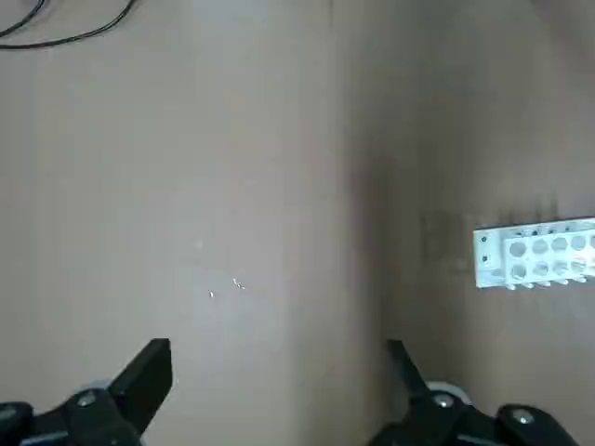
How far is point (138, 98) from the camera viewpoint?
0.58 m

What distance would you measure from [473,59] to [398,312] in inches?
17.31

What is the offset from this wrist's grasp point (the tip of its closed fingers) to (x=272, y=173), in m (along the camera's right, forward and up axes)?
(-0.035, 0.443, 0.142)

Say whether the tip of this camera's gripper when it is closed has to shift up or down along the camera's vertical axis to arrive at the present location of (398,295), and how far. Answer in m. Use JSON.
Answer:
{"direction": "down", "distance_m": 0.067}

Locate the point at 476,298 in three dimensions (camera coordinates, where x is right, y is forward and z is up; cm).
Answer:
(31.1, 62.8, -12.4)

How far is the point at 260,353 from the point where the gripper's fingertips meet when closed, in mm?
509

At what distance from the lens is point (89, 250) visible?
1.995 ft

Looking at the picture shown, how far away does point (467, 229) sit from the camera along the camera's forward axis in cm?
61.4

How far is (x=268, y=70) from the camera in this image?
581 millimetres

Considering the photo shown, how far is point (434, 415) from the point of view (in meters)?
0.09

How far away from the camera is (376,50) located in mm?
581

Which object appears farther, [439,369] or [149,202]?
[439,369]

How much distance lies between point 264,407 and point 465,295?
16.03 inches

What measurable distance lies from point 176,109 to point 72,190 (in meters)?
0.22

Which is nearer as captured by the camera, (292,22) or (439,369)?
(292,22)

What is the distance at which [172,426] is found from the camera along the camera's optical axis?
645mm

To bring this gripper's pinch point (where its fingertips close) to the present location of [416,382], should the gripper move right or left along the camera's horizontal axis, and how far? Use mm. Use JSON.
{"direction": "right", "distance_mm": 43}

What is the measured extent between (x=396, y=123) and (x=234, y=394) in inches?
21.53

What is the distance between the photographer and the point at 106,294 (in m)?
0.62

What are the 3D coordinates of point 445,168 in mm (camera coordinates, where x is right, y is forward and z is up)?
(246, 602, 100)

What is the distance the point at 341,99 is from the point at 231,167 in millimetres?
211

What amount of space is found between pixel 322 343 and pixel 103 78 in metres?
0.57

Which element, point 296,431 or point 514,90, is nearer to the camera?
point 514,90

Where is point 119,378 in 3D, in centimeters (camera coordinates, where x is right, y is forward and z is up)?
(-5.4, 10.8, -4.5)

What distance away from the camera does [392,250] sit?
61.6 cm
